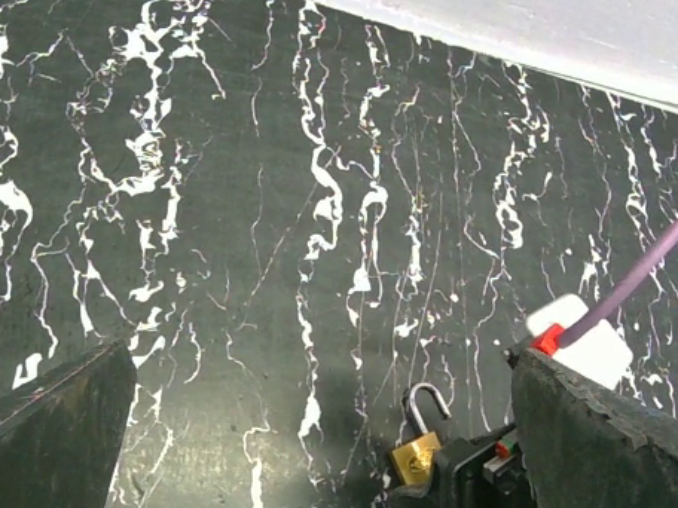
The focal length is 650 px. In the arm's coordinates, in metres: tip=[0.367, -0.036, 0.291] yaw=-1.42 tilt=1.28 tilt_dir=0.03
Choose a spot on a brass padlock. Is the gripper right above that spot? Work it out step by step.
Brass padlock: at (411, 456)
Going straight down, the gripper lands at: (149, 465)
Offset right in the picture ≈ 0.171 m
Offset up in the picture ≈ 0.011 m
Picture right, in the arm's axes = (cos(yaw), sin(yaw)) = (cos(-1.42), sin(-1.42)) = (0.150, -0.989)
Picture up, in the arm's axes = (-sin(yaw), cos(yaw)) = (0.989, 0.150)
Move = offset right · picture right + offset up · picture up = 0.171 · (0.150, -0.989) + 0.011 · (0.989, 0.150) = (0.037, -0.167) m
Target = tip + move = (0.367, -0.036) + (0.037, -0.167) = (0.404, -0.203) m
Distance to move = √(0.037² + (-0.167)²) = 0.171 m
Lined up (within 0.02 m)? 0.171 ≥ 0.02, so no
